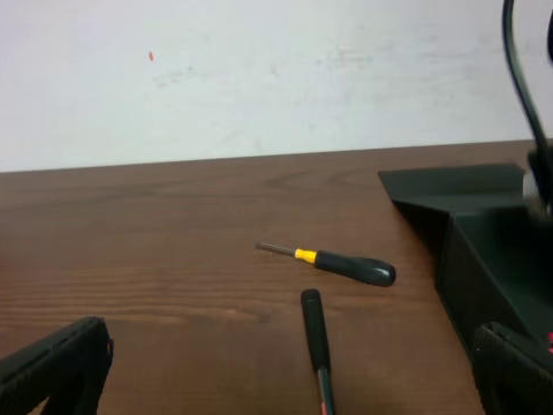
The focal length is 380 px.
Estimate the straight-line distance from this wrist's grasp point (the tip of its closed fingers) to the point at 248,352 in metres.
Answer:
0.216

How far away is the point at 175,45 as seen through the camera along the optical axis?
1.772 feet

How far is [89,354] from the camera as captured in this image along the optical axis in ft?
0.292

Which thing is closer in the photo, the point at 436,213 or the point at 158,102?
the point at 436,213

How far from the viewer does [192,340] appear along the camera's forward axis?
0.308 metres

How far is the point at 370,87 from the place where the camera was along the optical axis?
561mm

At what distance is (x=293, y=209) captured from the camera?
1.546 feet

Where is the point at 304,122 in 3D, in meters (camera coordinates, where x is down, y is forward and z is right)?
(-0.134, 0.594, 0.045)

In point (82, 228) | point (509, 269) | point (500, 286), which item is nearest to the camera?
point (500, 286)

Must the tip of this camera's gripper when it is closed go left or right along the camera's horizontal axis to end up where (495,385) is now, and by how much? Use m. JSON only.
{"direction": "right", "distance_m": 0.046}

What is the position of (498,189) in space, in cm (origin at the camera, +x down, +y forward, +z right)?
(-2.3, 46.7, 28.6)

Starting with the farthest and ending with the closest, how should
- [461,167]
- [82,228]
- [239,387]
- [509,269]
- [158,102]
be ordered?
1. [158,102]
2. [461,167]
3. [82,228]
4. [509,269]
5. [239,387]

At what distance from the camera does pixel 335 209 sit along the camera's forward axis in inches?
18.20

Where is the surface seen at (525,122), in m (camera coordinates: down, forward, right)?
(-0.137, 0.581, 0.402)

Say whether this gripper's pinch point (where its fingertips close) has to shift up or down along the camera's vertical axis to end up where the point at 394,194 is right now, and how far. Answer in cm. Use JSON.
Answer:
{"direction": "up", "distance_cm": 5.1}

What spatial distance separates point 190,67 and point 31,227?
11.99 inches

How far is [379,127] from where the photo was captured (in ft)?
1.947

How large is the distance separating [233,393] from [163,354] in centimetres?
7.1

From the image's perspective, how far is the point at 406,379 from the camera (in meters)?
0.260

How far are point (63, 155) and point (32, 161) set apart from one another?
0.058 meters

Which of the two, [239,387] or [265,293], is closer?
[239,387]

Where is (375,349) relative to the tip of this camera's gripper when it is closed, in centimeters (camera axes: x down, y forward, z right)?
(7.5, 18.8, 7.2)

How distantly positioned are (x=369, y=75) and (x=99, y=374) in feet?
1.798

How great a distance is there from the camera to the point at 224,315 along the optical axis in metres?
0.329

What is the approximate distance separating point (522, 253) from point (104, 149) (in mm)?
603

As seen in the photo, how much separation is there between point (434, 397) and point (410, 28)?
1.558 feet
